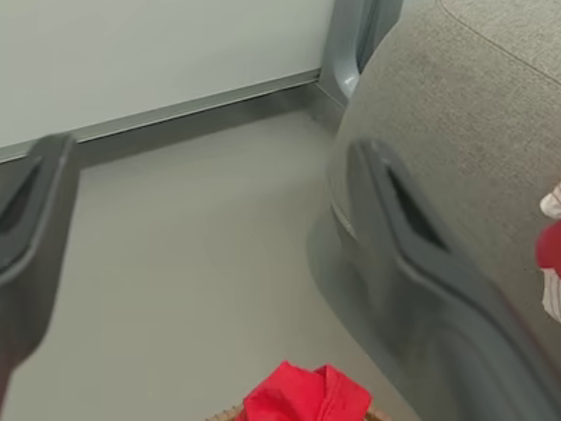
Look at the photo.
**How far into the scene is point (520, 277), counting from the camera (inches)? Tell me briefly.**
About 18.8 inches.

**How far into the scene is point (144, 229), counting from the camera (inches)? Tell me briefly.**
About 28.9 inches.

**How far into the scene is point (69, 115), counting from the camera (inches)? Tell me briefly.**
About 27.3 inches.

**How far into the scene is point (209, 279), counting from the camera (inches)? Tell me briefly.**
About 27.6 inches.

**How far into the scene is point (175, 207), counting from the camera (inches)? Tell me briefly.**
About 30.0 inches.

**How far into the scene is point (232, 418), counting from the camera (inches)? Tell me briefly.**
About 16.9 inches.

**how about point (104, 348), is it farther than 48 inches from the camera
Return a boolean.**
false

